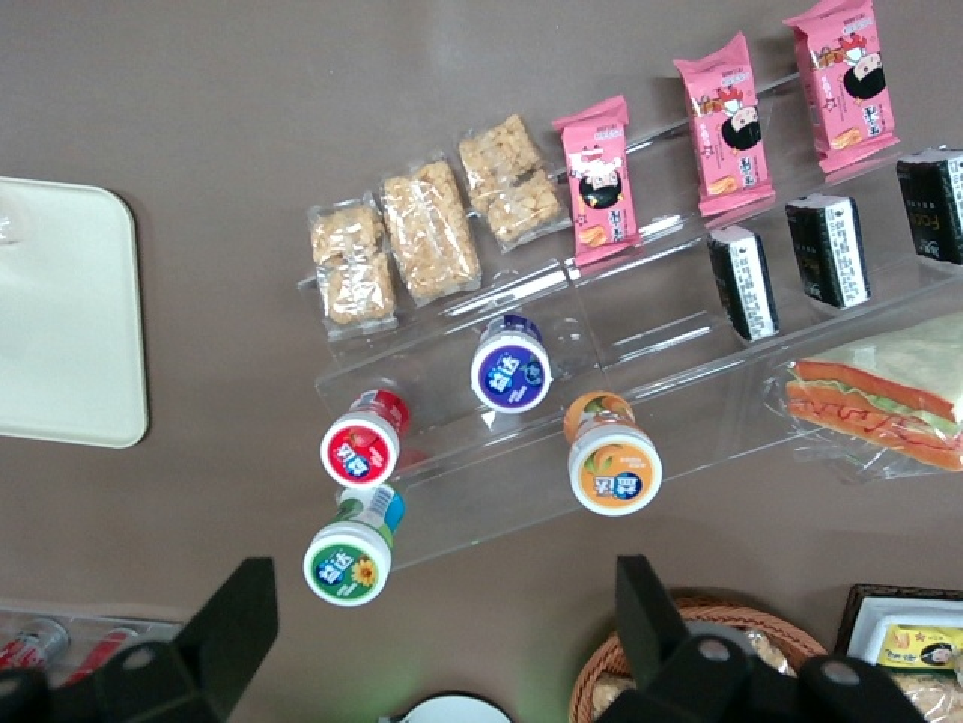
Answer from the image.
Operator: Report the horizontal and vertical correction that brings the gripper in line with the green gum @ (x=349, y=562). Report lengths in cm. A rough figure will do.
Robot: 8 centimeters left and 10 centimeters down
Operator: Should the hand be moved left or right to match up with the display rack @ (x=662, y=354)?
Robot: right
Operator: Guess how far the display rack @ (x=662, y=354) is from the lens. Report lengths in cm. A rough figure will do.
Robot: 56 centimeters
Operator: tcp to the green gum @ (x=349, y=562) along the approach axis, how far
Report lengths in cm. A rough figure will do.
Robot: 21 centimeters
